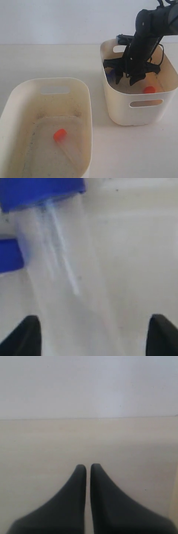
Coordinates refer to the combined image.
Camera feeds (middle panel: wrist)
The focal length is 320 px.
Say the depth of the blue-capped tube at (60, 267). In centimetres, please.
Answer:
15.1 cm.
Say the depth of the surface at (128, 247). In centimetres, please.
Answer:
The depth is 14.9 cm.
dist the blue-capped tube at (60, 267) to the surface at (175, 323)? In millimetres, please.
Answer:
They're about 60 mm apart.
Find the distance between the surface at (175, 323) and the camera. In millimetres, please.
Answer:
Depth: 149 mm.
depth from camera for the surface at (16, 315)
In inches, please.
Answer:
Depth: 6.2 in.
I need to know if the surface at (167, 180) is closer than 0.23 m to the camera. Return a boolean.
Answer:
true
